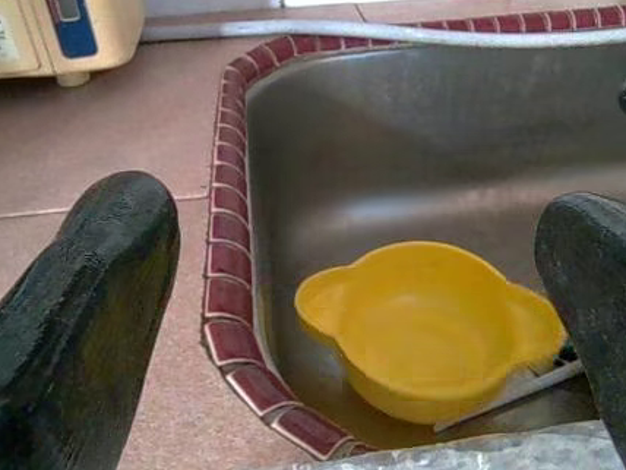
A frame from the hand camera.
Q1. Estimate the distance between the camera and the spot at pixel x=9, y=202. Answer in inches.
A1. It's about 10.1 in away.

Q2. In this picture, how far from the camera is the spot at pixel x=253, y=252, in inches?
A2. About 9.3 in.

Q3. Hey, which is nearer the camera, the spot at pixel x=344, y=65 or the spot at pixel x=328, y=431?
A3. The spot at pixel x=328, y=431, it seems.

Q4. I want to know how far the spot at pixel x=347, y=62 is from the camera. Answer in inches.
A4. Around 15.8 in.

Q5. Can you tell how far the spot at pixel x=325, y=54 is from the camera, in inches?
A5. Somewhere near 15.7 in.

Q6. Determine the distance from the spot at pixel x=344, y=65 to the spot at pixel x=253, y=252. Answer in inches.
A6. Approximately 8.3 in.

